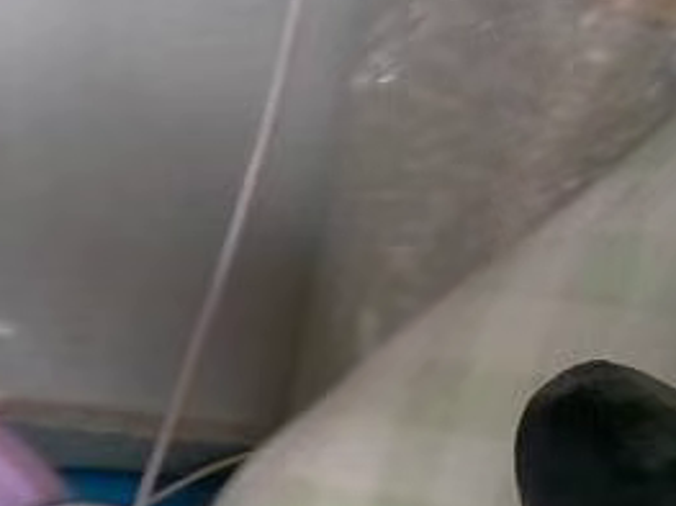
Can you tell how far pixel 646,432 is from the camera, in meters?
0.086 m
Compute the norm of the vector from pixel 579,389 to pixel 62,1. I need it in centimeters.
75.6 cm
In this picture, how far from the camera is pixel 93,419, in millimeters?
923 mm
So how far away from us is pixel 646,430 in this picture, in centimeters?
8.6 cm
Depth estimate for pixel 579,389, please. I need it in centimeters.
9.9 cm
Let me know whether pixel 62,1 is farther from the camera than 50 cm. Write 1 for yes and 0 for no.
1
